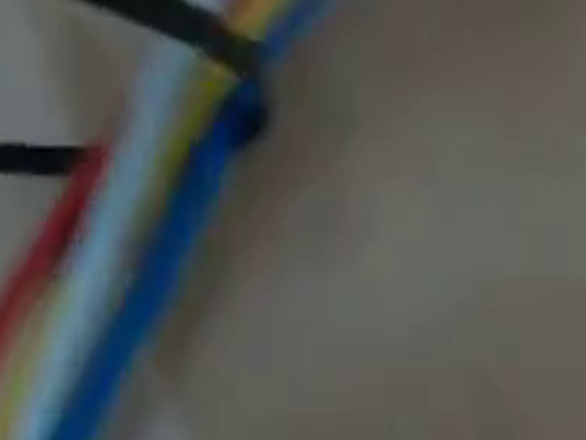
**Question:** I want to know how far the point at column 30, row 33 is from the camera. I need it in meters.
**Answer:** Approximately 0.167 meters.

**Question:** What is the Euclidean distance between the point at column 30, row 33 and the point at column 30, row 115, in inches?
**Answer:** Approximately 0.5 inches.

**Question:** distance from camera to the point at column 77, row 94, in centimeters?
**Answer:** Approximately 16.4 centimeters.

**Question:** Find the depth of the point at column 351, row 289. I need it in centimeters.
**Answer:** Approximately 15.0 centimeters.

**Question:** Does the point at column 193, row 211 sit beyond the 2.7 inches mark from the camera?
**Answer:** Yep.

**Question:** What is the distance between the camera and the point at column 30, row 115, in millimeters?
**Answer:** Approximately 165 millimeters.

